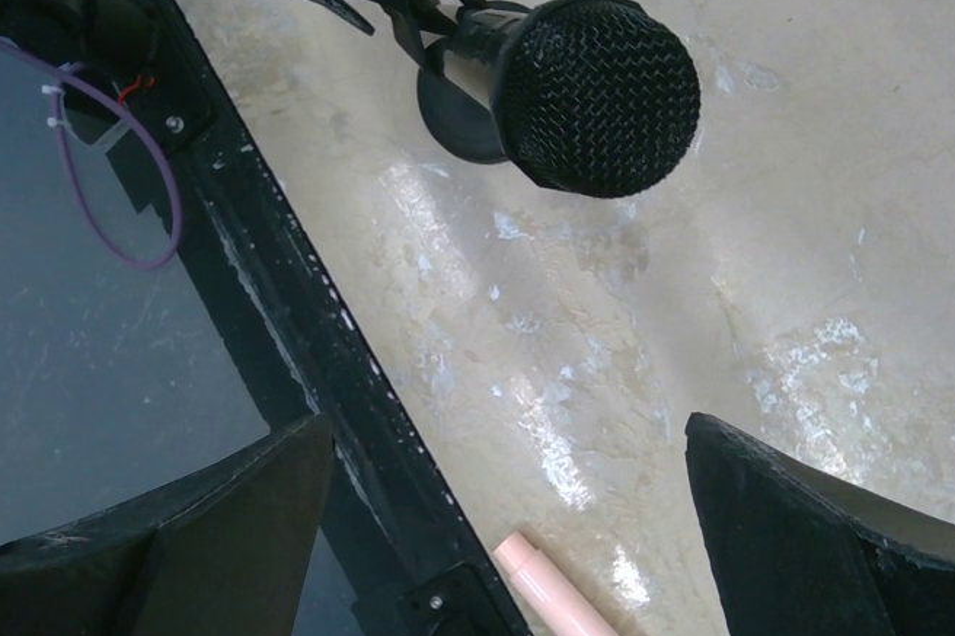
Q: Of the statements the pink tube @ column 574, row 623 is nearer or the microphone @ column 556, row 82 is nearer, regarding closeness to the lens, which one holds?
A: The microphone is nearer
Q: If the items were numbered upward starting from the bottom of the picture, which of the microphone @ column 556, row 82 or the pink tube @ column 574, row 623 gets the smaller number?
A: The pink tube
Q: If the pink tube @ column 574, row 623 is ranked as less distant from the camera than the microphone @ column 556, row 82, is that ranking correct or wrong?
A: Wrong
